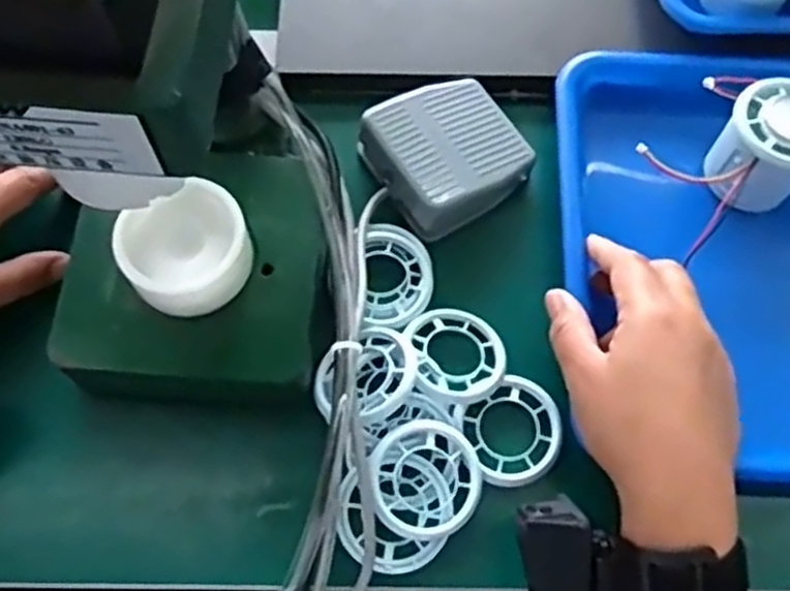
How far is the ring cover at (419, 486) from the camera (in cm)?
38.6
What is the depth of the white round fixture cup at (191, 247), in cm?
38.2
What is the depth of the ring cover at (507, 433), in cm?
40.3
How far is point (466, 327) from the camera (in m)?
0.40
